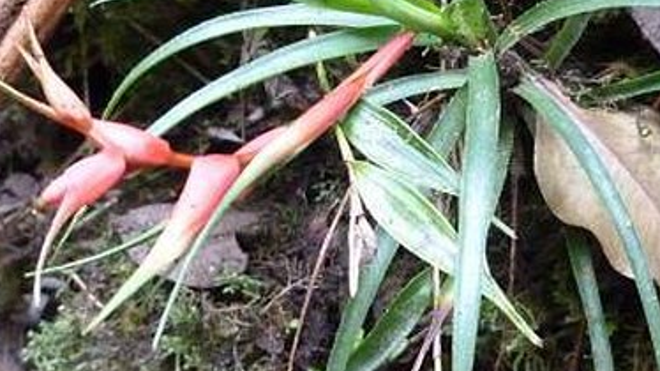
Question: Which lies at a shorter distance from the camera: the green strap leaf at pixel (359, 315) or pixel (290, 295)?
Answer: the green strap leaf at pixel (359, 315)

Question: In this picture, how far from the camera is the flower stalk at pixel (161, 154)?
Answer: 510 mm

Question: Guess how far the tillandsia insignis plant at pixel (413, 156) is from the lens.
Answer: 534 mm

